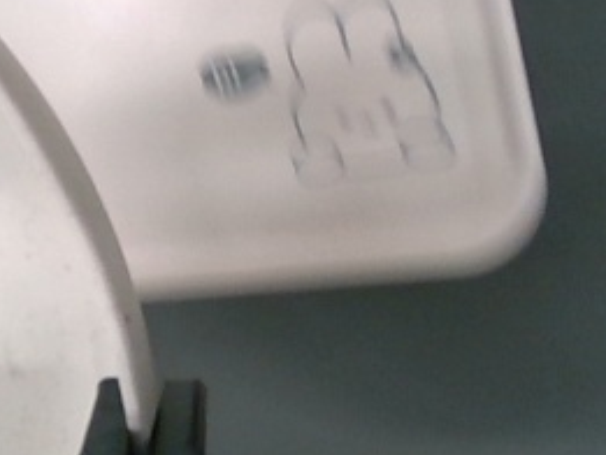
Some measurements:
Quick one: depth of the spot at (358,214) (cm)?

approx. 34.4 cm

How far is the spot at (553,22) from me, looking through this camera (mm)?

approx. 305 mm

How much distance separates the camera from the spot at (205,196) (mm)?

approx. 356 mm

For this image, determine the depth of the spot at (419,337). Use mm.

approx. 360 mm

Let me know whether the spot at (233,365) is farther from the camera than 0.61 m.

no

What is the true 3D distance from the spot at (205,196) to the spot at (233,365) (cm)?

approx. 7.8 cm

